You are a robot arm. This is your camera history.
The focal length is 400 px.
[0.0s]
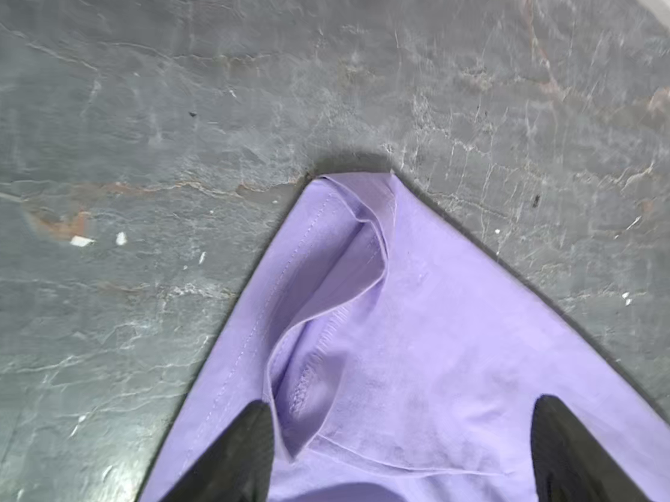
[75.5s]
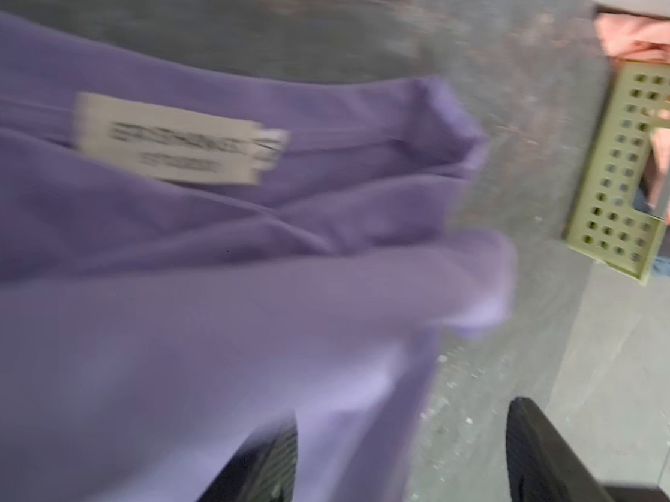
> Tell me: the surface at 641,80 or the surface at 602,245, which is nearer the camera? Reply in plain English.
The surface at 641,80 is closer.
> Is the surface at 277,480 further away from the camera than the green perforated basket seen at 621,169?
No
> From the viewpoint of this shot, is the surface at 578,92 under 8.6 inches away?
No
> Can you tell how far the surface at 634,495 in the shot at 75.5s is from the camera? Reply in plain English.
The depth is 4 inches.
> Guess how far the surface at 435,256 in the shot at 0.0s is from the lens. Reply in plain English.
Approximately 10 inches.
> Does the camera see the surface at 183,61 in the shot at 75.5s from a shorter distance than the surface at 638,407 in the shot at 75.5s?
Yes
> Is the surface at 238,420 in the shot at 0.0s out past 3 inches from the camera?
Yes
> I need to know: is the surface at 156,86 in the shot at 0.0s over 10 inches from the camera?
No
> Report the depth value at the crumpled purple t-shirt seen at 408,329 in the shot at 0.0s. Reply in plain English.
About 10 inches from the camera.
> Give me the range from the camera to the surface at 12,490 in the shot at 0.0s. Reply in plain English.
About 8 inches.
